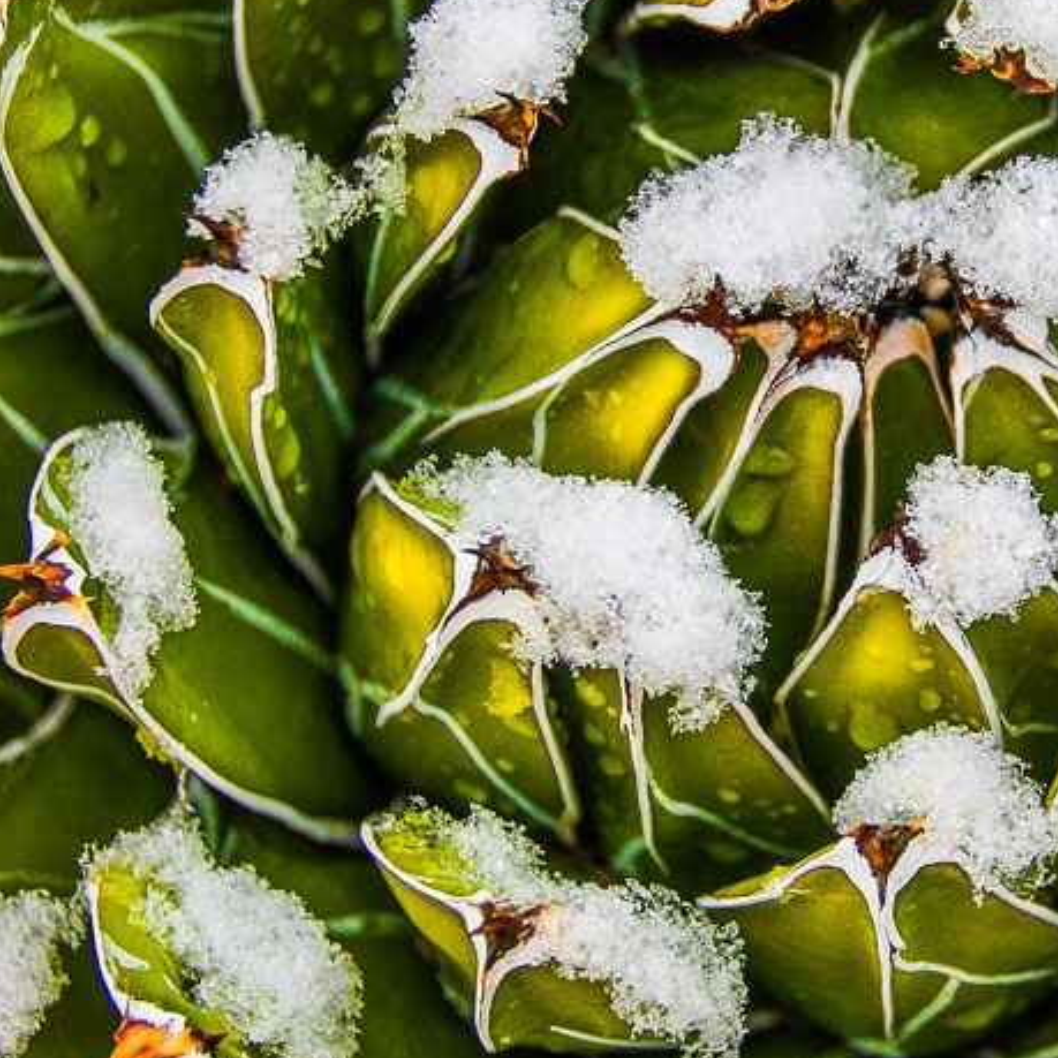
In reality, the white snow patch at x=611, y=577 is 2.4 centimetres wide.
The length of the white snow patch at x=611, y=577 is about 4.6 centimetres.
